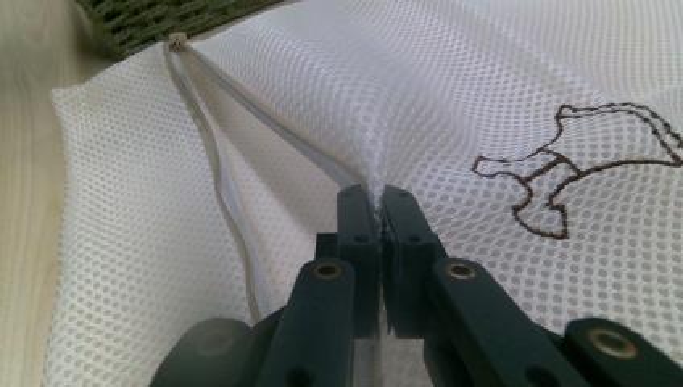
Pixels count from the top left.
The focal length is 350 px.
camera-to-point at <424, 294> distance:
3.1 inches
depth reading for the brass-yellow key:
brass-yellow key not visible
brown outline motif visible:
1
